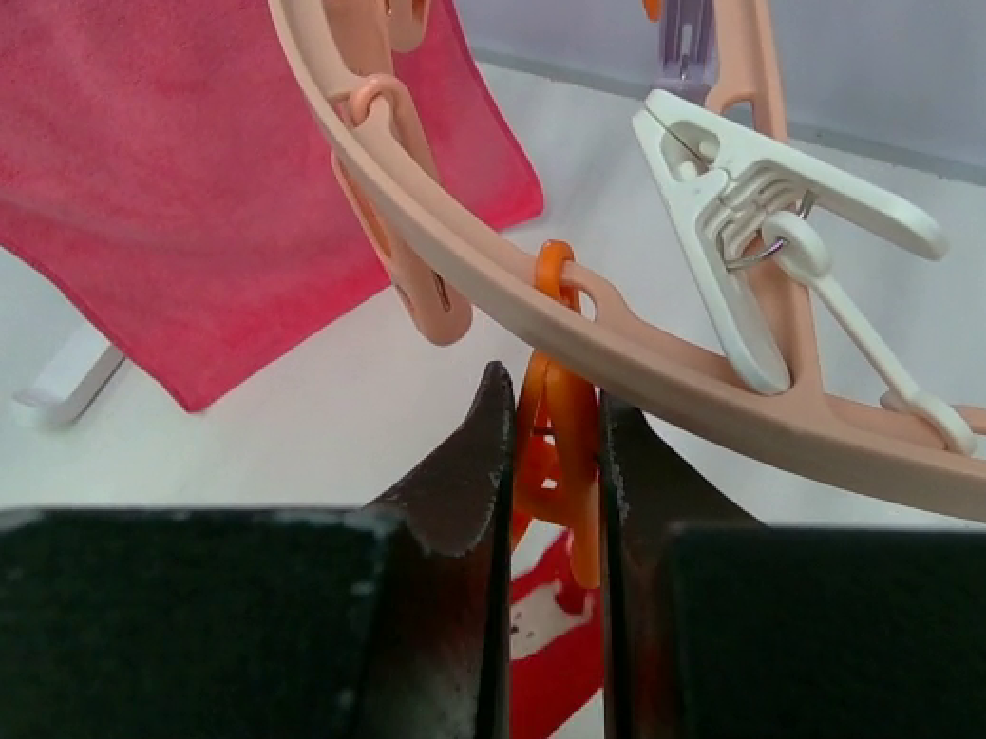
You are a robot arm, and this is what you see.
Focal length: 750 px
**Question:** left or right of the jaws: the white clip at x=722, y=177
**Answer:** Right, I think.

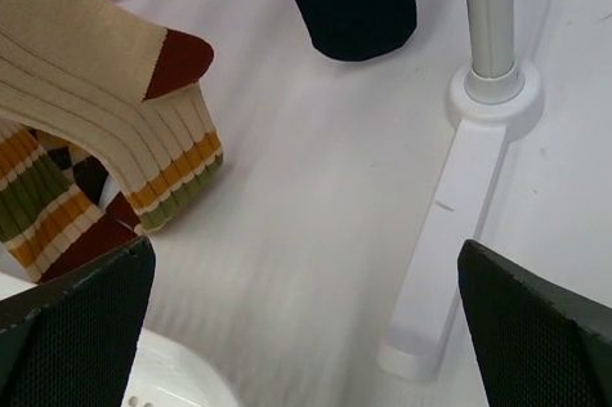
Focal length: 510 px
**Question:** left or right of the jaws: the tan striped sock at x=9, y=36
**Answer:** Left, I think.

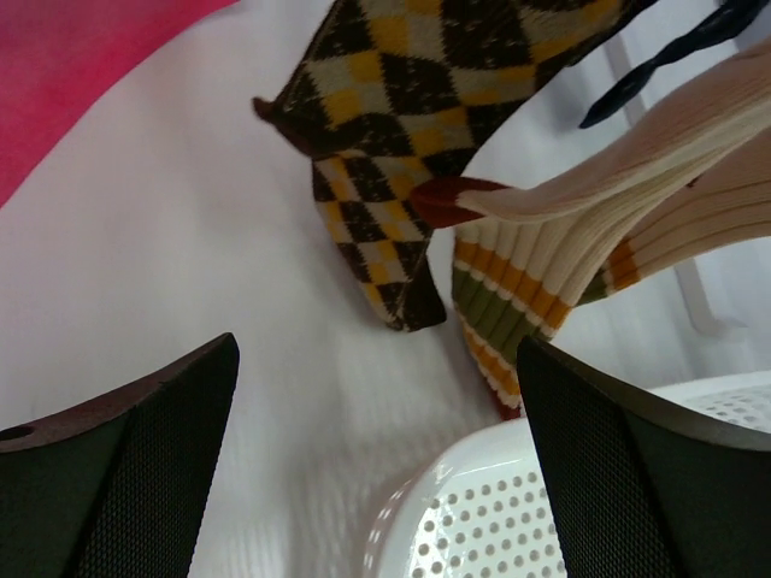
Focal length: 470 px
**Question:** left or right of the jaws: the tan sock at x=531, y=247
**Answer:** Right, I think.

